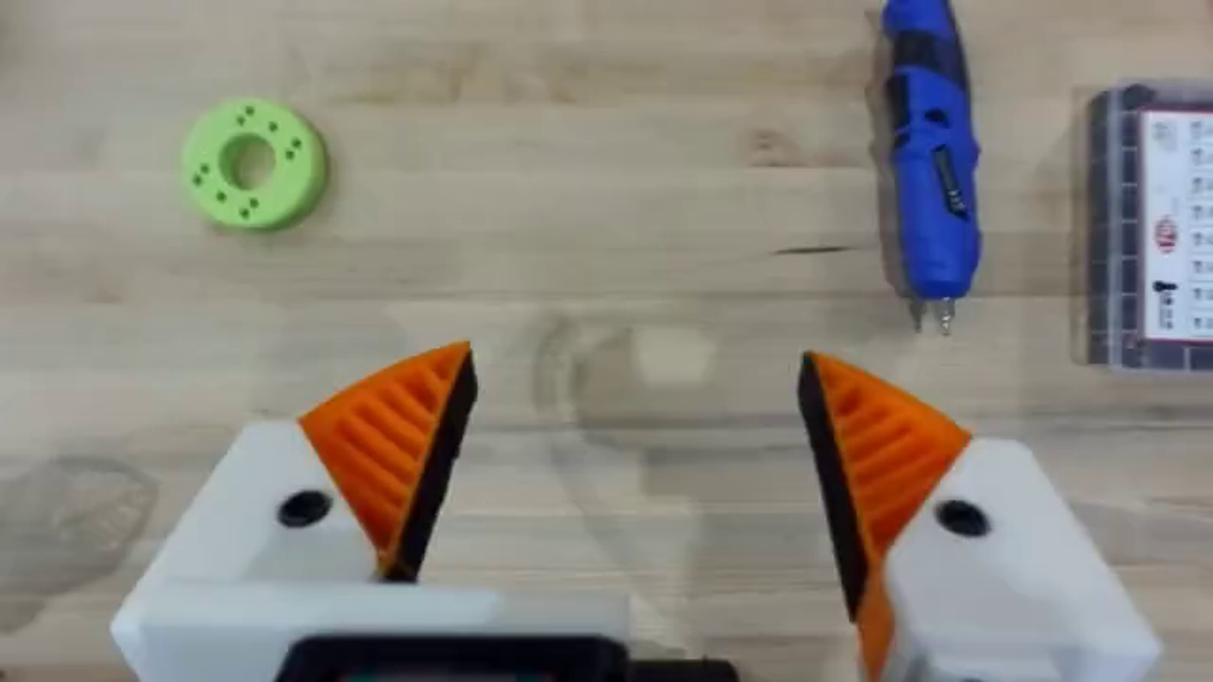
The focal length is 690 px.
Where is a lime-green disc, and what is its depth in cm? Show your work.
Pixel: (262, 207)
Edges: (182, 164), (325, 164)
Apparent size = 325 − 182 = 143 px
Real size ≈ 9.2 cm
Distance from the camera = focal length × real size / apparent size = 690 × 9.2 / 143 = 44.4 cm
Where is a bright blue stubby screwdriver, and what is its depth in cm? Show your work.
Pixel: (937, 150)
Edges: (895, 169), (976, 161)
Apparent size = √((976 − 895)² + (169 − 161)²) = 81 px
Real size ≈ 4.9 cm
Distance from the camera = focal length × real size / apparent size = 690 × 4.9 / 81 = 41.7 cm
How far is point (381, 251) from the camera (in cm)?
47.5
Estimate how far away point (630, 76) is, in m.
0.482
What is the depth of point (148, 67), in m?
0.480
